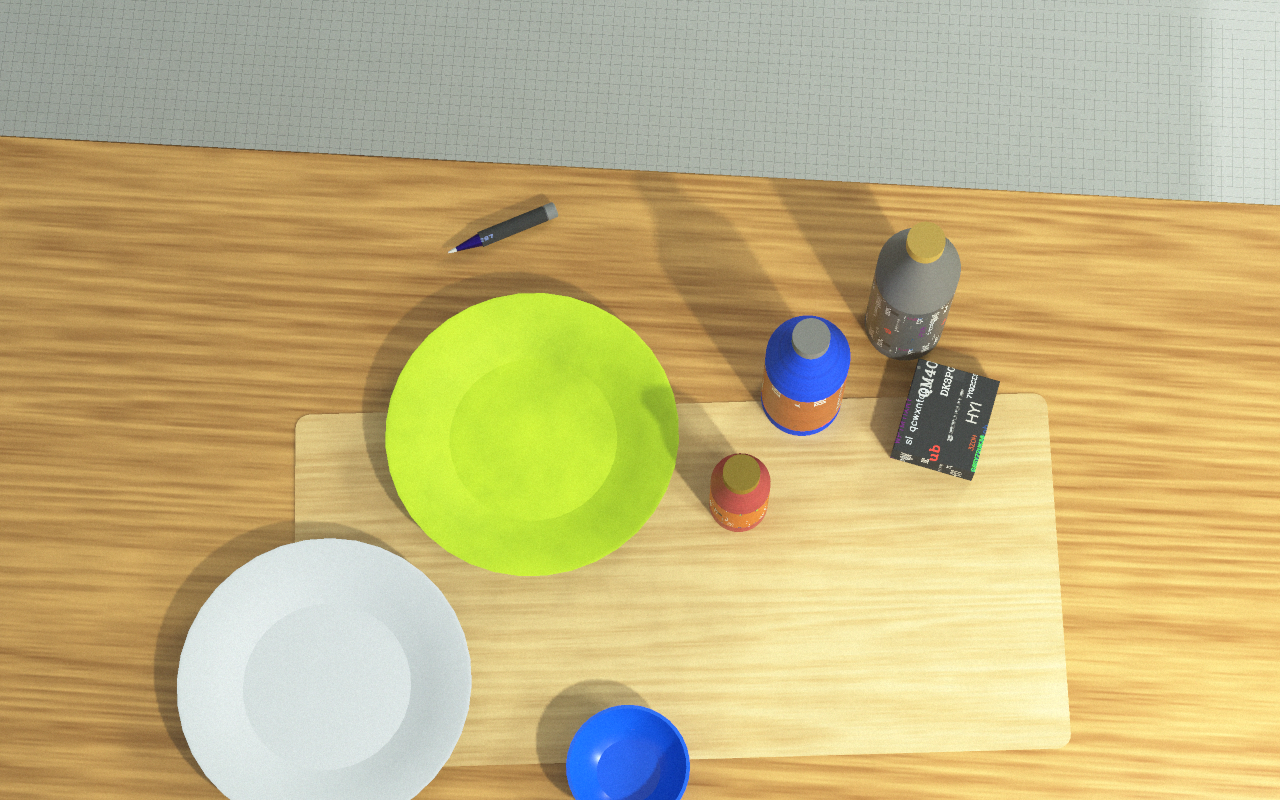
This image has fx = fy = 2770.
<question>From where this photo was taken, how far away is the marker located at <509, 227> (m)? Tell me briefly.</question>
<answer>The marker located at <509, 227> lies at roughly 2.37 meters from the camera.</answer>
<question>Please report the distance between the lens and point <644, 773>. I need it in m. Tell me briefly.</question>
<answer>The distance from the camera to point <644, 773> is 2.25 meters.</answer>
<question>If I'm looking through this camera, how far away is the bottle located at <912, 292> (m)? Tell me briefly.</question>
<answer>The camera sees the bottle located at <912, 292> at a depth of 2.19 meters.</answer>
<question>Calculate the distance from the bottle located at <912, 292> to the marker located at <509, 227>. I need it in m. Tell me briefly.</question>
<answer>distance from the bottle located at <912, 292> to the marker located at <509, 227> is roughly 0.38 meters</answer>
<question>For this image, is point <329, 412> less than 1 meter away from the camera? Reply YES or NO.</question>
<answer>NO</answer>
